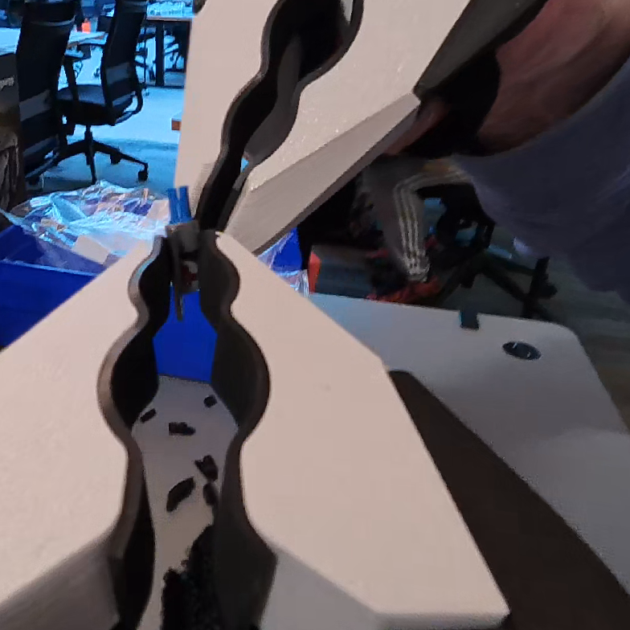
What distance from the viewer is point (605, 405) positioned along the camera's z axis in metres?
0.65

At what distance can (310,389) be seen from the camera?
0.09 metres

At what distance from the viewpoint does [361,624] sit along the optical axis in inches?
2.57

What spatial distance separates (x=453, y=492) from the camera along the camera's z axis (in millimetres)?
81

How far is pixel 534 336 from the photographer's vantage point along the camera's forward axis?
75.7 centimetres

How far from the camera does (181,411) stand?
55.4 centimetres

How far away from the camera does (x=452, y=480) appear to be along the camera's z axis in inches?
3.24

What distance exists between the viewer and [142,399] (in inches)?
4.08

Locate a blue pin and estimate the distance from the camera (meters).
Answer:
[178, 198], 0.153 meters
